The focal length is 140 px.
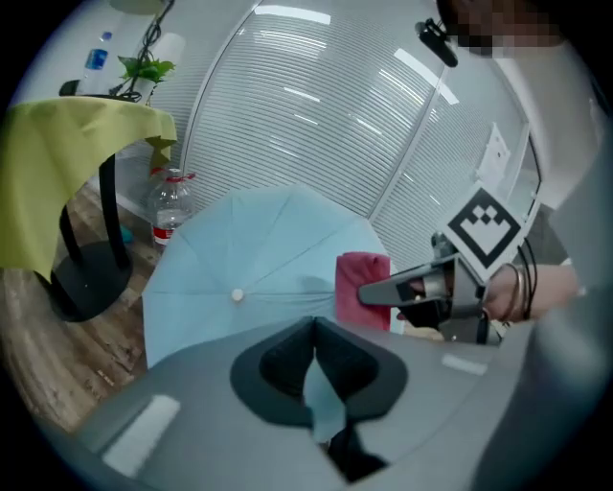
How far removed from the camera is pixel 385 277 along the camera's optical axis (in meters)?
0.180

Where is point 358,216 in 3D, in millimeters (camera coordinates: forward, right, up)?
(477, 168, 96)

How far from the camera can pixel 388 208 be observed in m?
0.789

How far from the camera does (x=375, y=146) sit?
627 mm

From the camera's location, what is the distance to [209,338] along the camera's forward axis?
0.692ft

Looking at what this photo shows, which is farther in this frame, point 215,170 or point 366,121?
point 215,170

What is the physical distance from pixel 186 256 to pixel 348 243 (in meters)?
0.432

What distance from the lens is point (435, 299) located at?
0.127 meters

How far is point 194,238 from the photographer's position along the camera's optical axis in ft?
1.127

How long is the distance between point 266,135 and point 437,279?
831mm

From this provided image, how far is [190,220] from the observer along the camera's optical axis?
0.408 metres

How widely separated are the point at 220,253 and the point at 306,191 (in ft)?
1.096

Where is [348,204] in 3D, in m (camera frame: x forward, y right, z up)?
(0.782, 0.216, 0.222)

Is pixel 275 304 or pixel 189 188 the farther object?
pixel 189 188

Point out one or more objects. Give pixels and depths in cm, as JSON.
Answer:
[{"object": "umbrella", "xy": [258, 250], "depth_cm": 30.5}, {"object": "cloth", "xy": [361, 280], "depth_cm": 19.0}]

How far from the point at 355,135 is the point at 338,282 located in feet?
2.448

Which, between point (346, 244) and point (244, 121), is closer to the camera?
point (346, 244)

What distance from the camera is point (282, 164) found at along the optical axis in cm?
67.4
